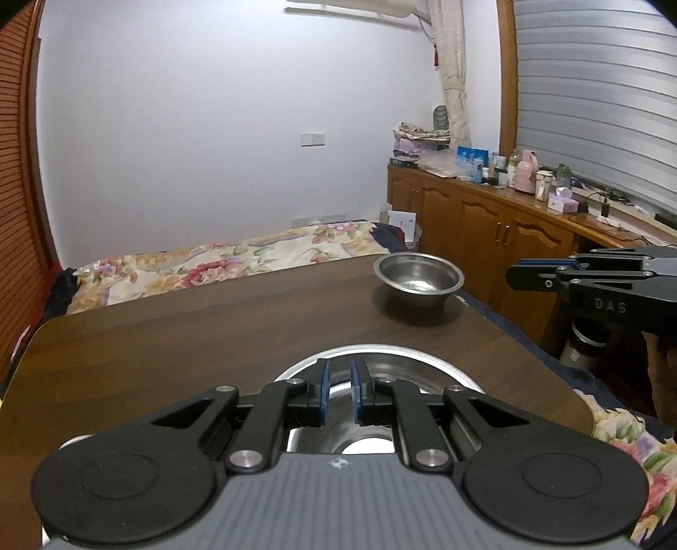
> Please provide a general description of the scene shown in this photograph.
The photograph shows an indoor room in which a brown wooden surface holding shiny metal bowls stands before a black gripper. Floral fabric is visible beyond the surface and at its right side. A wooden cabinet topped with assorted household items runs along the right, beneath a window covered by grey blinds.
> Which object lies further away from the lens, the wooden cabinet seen at (486, 229) or the flowered cover seen at (211, 262)?
The wooden cabinet.
> What's the z-distance of the point at (253, 171) from the camera, in m? Round it.
Roughly 1.9 m.
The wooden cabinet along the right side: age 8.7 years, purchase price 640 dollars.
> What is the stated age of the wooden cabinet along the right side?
8.7 years
> What's the camera's distance to the dark wooden table seen at (190, 330), in m? Round it.
Roughly 0.4 m.
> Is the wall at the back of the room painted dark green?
No, it is not.
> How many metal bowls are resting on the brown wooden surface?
Two
